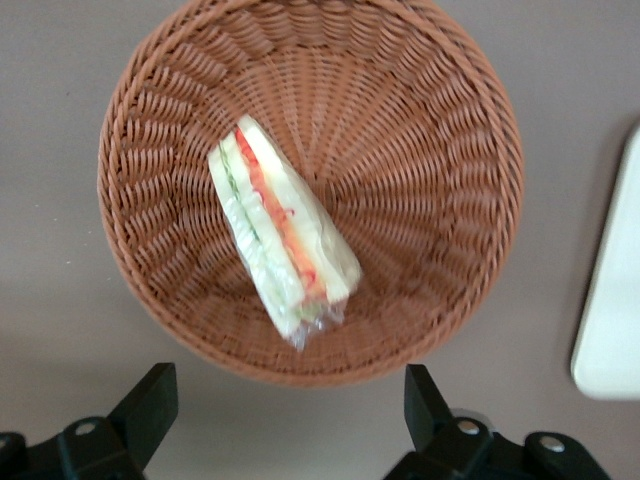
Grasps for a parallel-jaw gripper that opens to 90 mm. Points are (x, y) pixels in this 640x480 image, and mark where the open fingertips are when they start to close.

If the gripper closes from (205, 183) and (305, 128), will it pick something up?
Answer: No

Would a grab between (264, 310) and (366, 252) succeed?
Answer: Yes

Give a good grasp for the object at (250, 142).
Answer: [[235, 295], [350, 210]]

